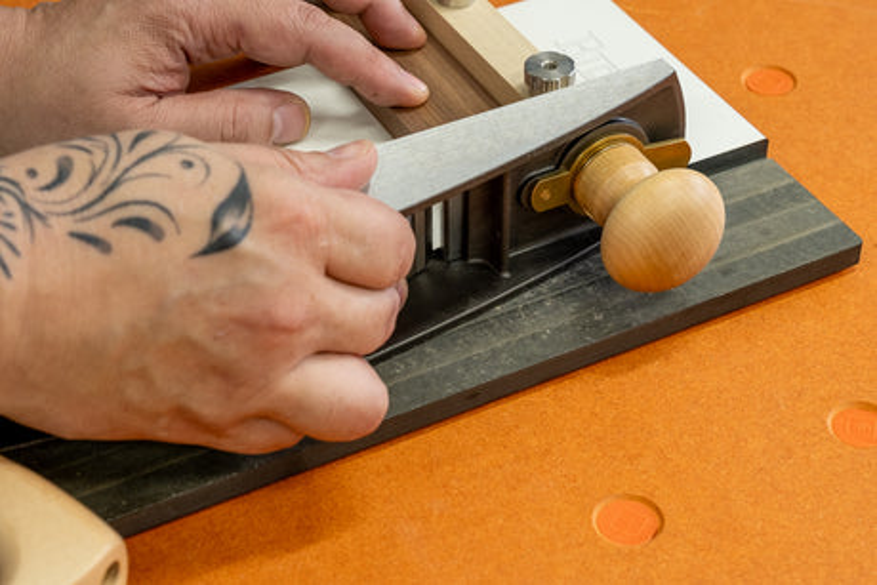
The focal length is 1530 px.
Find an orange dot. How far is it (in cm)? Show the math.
Position in the image: (628, 521)
Edge pixels: (593, 517), (662, 523)
Size in the image = sqrt((662 - 593)^2 + (523 - 517)^2) = 69 px
True size: about 2.5 cm
Distance = focal length * true size / size in the image = 1530 * 2.5 / 69 = 55.4 cm
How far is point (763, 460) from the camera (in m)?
0.567
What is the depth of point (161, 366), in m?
0.516
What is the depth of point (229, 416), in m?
0.529
